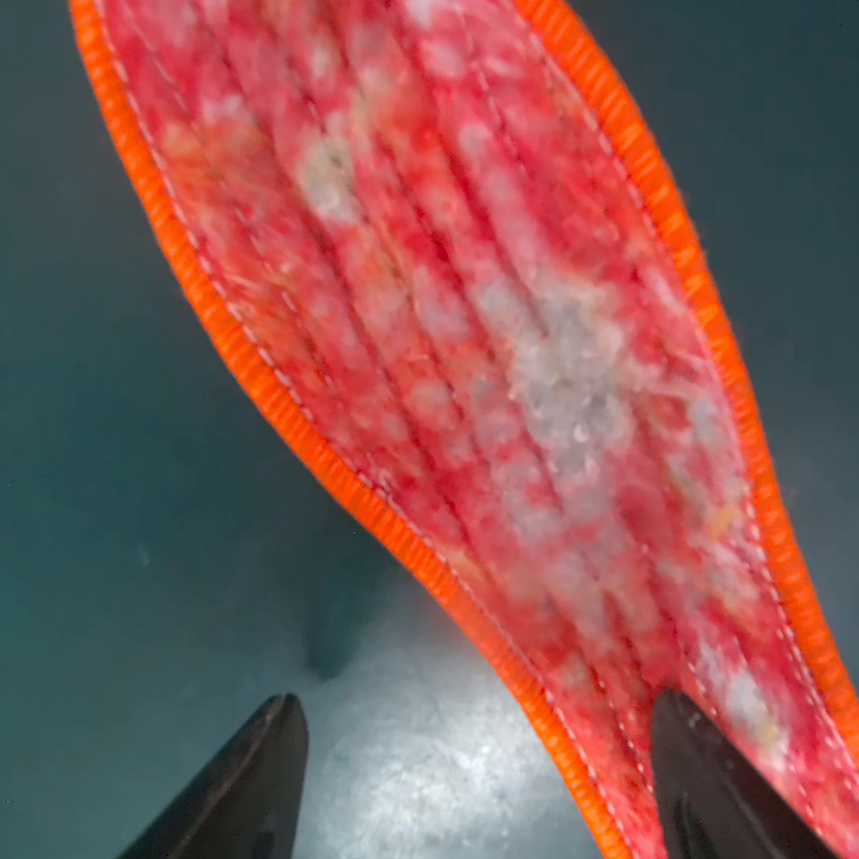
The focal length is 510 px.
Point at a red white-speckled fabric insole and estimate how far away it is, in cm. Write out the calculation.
Location: (412, 212)
Endpoints: (398, 514), (707, 342)
Apparent size = √((707 − 398)² + (514 − 342)²) = 354 px
Physical size ≈ 5.9 cm
Depth = focal length × physical size / apparent size = 510 × 5.9 / 354 = 8.5 cm
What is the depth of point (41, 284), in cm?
9.9
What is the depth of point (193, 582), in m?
0.108
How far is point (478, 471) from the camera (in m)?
0.090
